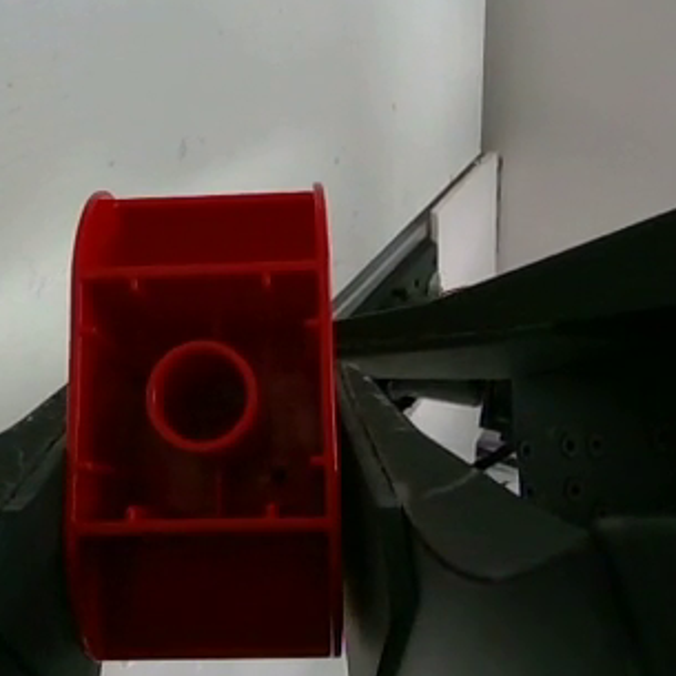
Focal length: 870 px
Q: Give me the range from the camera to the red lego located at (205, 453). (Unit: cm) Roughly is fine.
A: 10 centimetres.
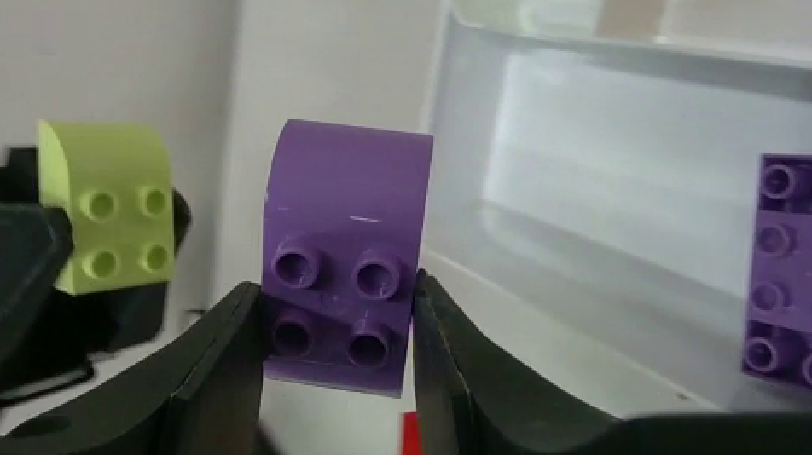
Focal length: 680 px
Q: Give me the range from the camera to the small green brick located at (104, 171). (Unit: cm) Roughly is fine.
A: 18 centimetres.
